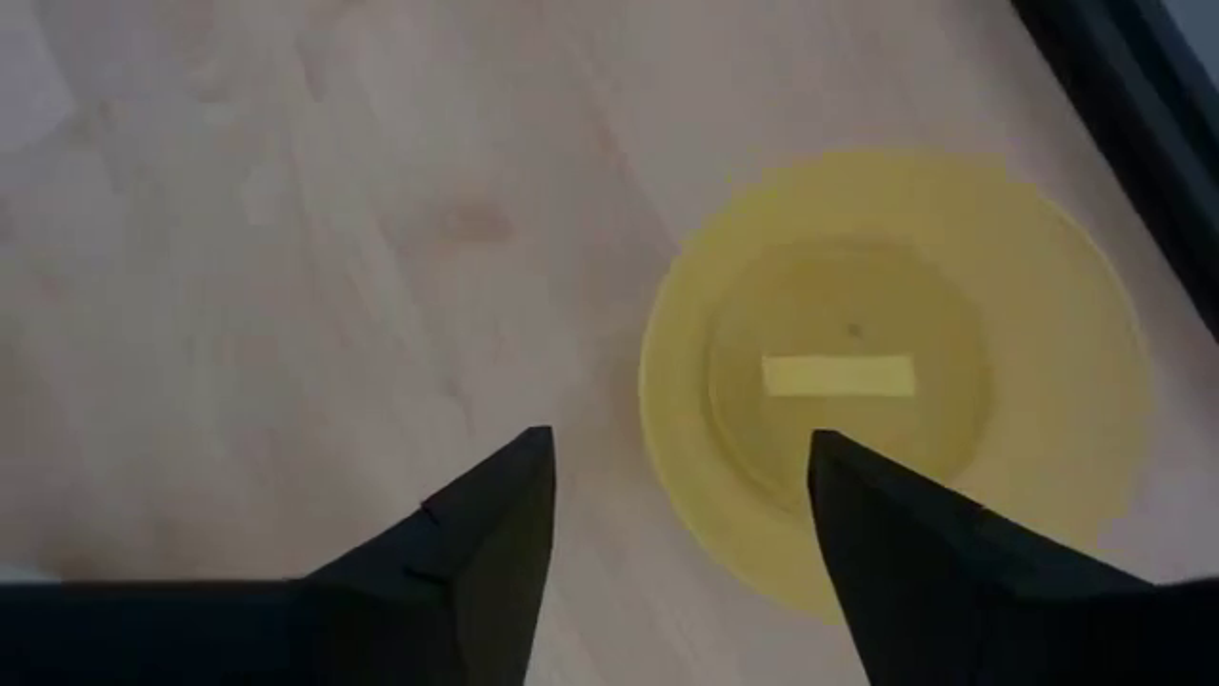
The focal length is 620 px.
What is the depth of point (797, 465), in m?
0.20
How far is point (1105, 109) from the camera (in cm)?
18.7
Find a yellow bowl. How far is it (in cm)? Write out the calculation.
Location: (1039, 363)
Edge pixels: (644, 432), (1130, 312)
Apparent span = √((1130 − 644)² + (432 − 312)²) = 501 px
Actual span ≈ 15.4 cm
Distance from the camera = focal length × actual span ÷ apparent span = 620 × 15.4 ÷ 501 = 19.1 cm
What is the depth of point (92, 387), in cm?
22.6
